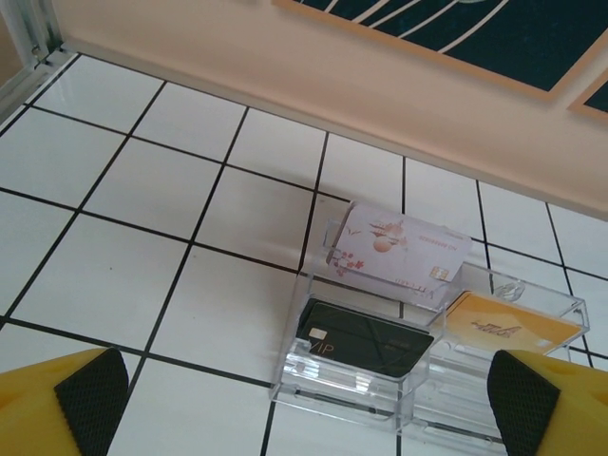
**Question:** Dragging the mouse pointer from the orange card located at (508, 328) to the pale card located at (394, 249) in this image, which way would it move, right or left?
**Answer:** left

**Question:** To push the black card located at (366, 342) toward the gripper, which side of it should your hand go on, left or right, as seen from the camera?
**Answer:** right

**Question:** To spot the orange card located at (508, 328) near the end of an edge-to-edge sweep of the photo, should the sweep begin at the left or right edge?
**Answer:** left

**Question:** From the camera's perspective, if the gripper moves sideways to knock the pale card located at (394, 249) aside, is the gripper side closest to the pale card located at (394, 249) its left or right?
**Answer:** right

